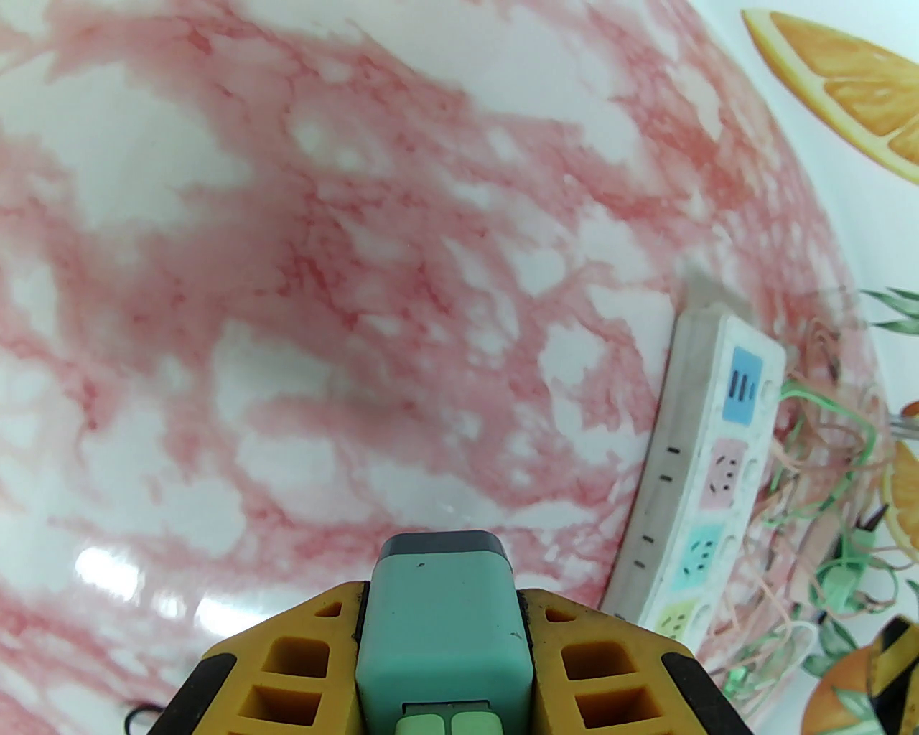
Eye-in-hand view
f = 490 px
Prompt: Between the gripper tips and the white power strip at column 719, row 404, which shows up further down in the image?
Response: The gripper tips

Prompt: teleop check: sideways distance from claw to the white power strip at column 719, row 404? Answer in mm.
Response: Right 129 millimetres

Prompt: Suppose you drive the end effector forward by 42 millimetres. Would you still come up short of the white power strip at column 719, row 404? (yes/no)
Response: Yes

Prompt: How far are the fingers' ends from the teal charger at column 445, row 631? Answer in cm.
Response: 2.9 centimetres

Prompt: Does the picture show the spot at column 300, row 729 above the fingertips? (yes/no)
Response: No

